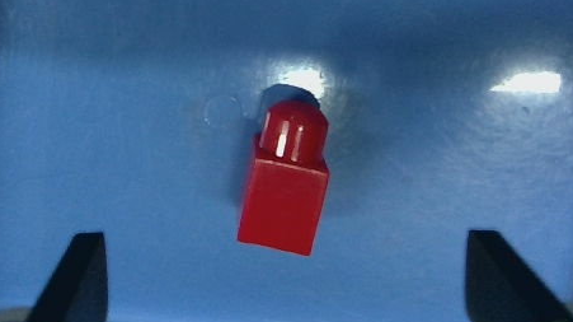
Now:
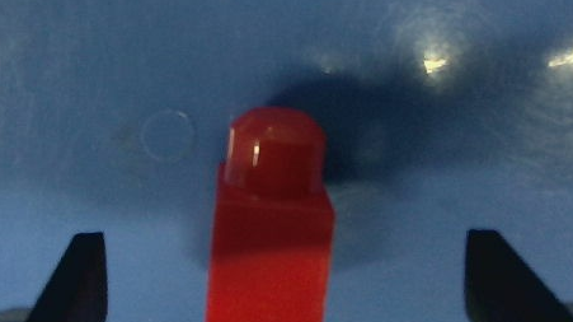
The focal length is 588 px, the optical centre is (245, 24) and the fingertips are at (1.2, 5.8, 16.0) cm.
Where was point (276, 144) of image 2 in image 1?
[297, 125]
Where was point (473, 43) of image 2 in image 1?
[434, 73]
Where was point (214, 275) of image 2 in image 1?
[246, 206]
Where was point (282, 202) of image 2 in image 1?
[296, 163]
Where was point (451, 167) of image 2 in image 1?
[411, 156]
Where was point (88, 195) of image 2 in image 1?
[163, 145]
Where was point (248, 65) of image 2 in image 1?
[281, 70]
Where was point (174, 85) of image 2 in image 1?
[230, 80]
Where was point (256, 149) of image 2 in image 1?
[283, 127]
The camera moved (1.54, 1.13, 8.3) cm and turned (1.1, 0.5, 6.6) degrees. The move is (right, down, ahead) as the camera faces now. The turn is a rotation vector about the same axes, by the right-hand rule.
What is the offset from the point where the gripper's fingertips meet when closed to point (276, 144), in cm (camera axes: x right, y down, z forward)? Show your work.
Match in image 1: (297, 125)
Lens distortion: small
Without the rotation = (297, 125) rotated by (-1.1, -0.5, -6.6) degrees = (304, 130)
Shift in x = 304 - 276 = 28 px
Pixels from centre = 304 - 245 = 59 px
Depth = (focal length * move right - pixels from centre * move ahead) / shift = (588 * 1.54 - 59 * 8.3) / 28 = (905.52 - 489.7) / 28 = 415.82 / 28 = 14.9 cm
Right of the camera = (x - centre x) * depth / focal length = (276 - 245) * 14.9 / 588 = 0.8 cm
Down from the camera = (y - centre y) * depth / focal length = (144 - 24) * 14.9 / 588 = 3.0 cm
From the fingertips = (right, down, depth) - fingertips = (0.8, 3.0, 14.9) - (1.2, 5.8, 16.0) = (-0.4, -2.8, -1.1) cm
Between the fingers? no
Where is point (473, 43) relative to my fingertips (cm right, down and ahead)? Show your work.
Match in image 1: (434, 73)
Lens distortion: small
Without the rotation = (434, 73) rotated by (-1.1, -0.5, -6.6) degrees = (434, 62)
Shift in x = 434 - 473 = -39 px
Pixels from centre = 434 - 245 = 189 px
Depth = (focal length * move right - pixels from centre * move ahead) / shift = (588 * 1.54 - 189 * 8.3) / (-39) = (905.52 - 1568.7) / (-39) = -663.18 / (-39) = 17.0 cm
Right of the camera = (x - centre x) * depth / focal length = (473 - 245) * 17.0 / 588 = 6.6 cm
Down from the camera = (y - centre y) * depth / focal length = (43 - 24) * 17.0 / 588 = 0.5 cm
From the fingertips = (right, down, depth) - fingertips = (6.6, 0.5, 17.0) - (1.2, 5.8, 16.0) = (5.4, -5.3, 1.0) cm
Between the fingers? no
